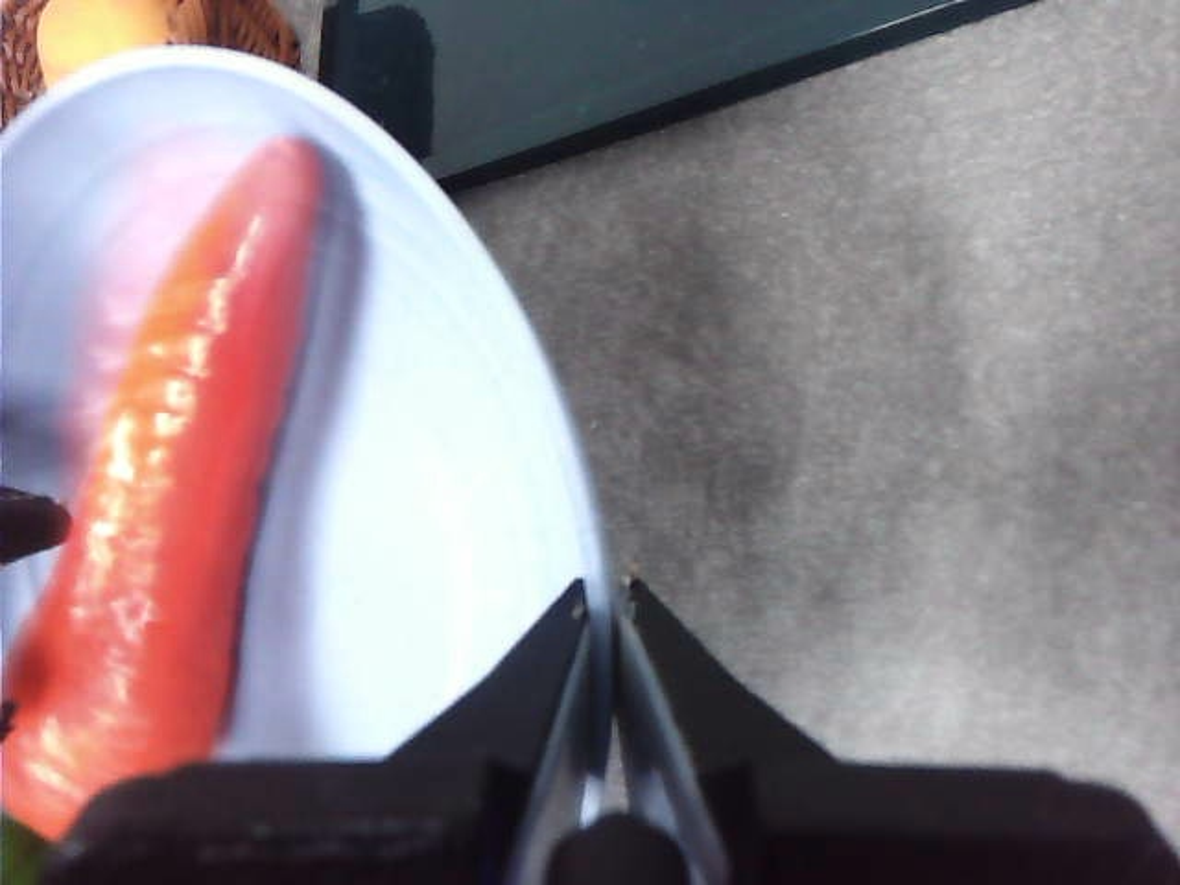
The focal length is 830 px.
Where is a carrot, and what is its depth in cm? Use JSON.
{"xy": [168, 500], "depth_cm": 17.4}
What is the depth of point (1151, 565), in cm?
15.6
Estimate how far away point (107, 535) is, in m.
0.17
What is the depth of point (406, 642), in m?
0.17
